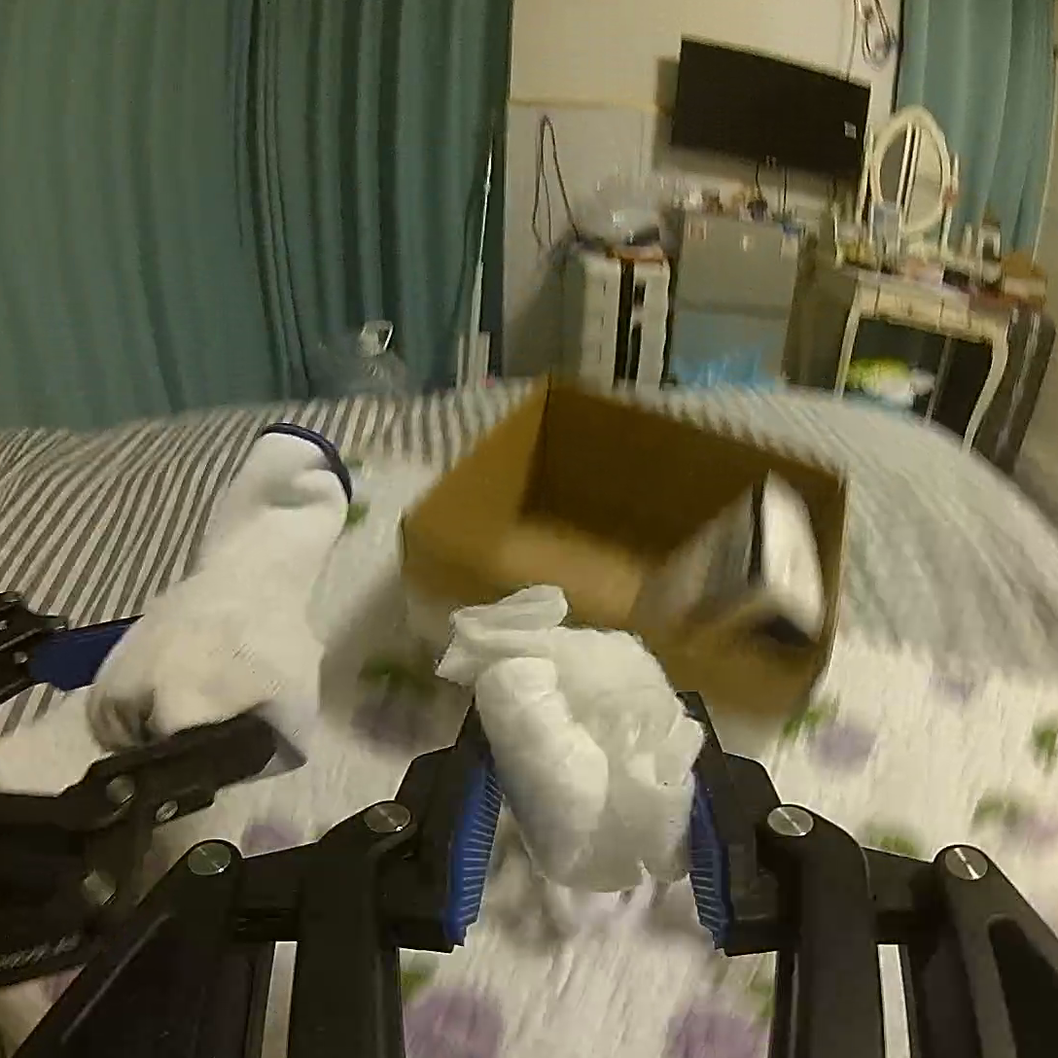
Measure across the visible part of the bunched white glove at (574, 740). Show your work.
Physical span ≈ 3.3 cm
Opposite edges: (499, 777), (675, 693)
Apparent span = sqrt((675 - 499)^2 + (777 - 693)^2) = 195 px
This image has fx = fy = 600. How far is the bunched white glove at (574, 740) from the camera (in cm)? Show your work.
Depth = focal length * physical span / apparent span = 600 * 3.3 / 195 = 10.2 cm
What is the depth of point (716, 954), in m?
0.21
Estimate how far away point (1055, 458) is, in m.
1.95
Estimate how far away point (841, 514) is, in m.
0.34
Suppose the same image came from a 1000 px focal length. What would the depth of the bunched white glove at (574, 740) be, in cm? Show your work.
Depth = focal length * physical span / apparent span = 1000 * 3.3 / 195 = 16.9 cm
